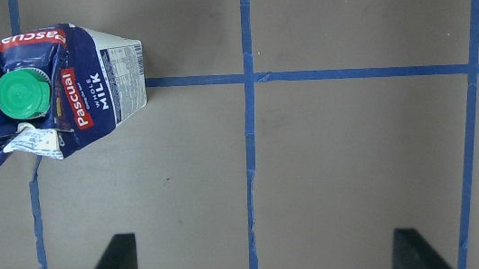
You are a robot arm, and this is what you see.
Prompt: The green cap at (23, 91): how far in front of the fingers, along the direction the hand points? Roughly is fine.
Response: The green cap at (23, 91) is 0.10 metres ahead.

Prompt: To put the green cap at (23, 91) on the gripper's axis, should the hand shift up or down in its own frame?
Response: You'd move up.

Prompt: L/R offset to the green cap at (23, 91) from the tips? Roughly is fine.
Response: About 0.14 metres to the left, I think.

